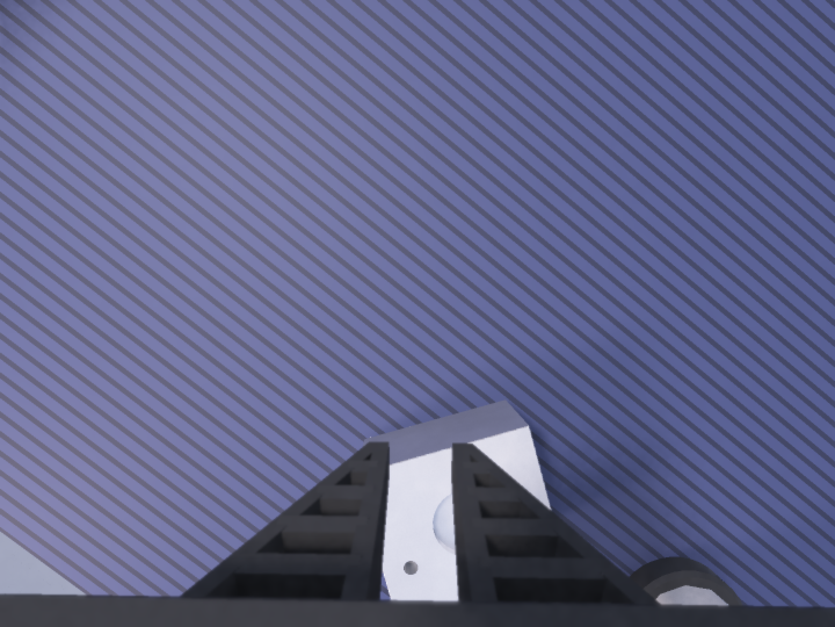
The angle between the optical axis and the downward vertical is 3°.
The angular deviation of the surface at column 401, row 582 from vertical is 90°.
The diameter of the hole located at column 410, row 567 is 0.9 cm.
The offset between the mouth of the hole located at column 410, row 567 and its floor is 1.2 cm.
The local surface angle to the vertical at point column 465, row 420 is 0°.
